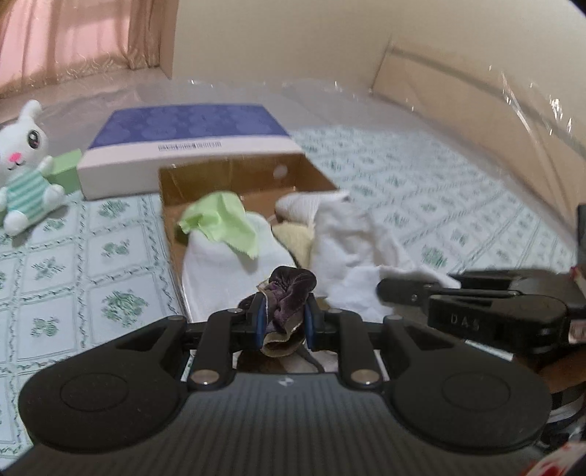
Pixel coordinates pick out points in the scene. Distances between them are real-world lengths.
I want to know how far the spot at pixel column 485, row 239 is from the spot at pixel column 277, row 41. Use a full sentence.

The spot at pixel column 277, row 41 lies at a distance from the spot at pixel column 485, row 239 of about 1220 mm.

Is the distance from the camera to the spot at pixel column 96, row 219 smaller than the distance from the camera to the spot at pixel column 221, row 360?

no

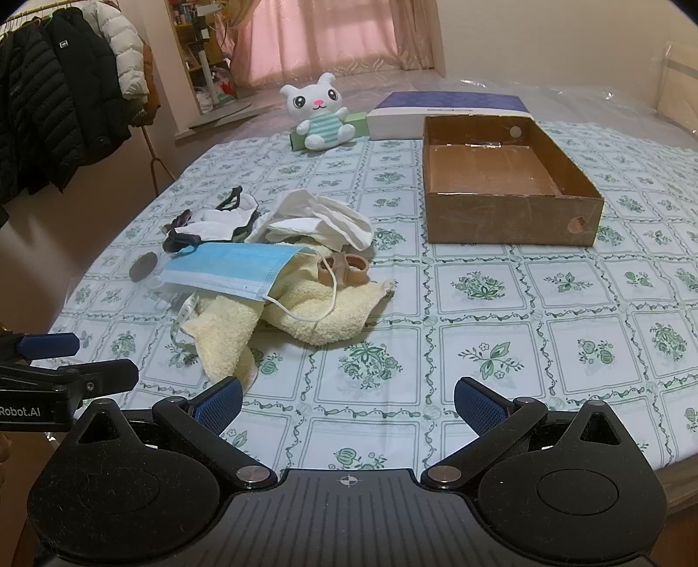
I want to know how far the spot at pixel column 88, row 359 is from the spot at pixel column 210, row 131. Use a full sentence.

The spot at pixel column 210, row 131 lies at a distance from the spot at pixel column 88, row 359 of about 1578 mm.

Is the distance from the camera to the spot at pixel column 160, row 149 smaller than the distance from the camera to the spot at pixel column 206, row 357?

no

